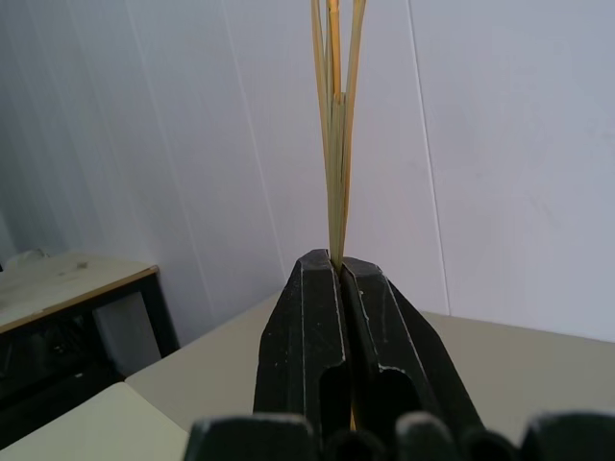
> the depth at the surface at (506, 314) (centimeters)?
Approximately 51.9 cm
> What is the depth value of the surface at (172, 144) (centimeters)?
Approximately 95.4 cm
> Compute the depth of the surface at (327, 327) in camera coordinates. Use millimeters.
Approximately 63 mm
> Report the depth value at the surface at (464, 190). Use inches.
Approximately 20.1 in
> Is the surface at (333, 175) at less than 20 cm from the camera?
Yes
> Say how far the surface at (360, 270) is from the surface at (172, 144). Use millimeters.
Approximately 965 mm
